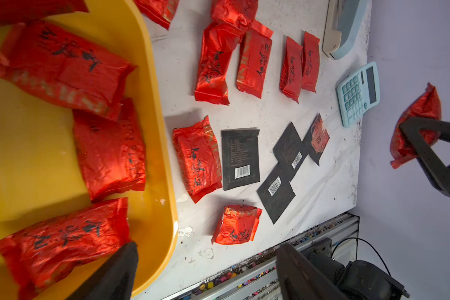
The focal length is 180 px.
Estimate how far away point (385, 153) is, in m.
0.539
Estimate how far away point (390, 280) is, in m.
0.316
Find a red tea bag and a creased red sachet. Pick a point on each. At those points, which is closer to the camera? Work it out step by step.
Red tea bag: at (195, 141), depth ~ 22.1 cm
Creased red sachet: at (238, 223), depth ~ 26.6 cm
Comparison: 22.1 < 26.6
Answer: red tea bag
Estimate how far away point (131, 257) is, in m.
0.089
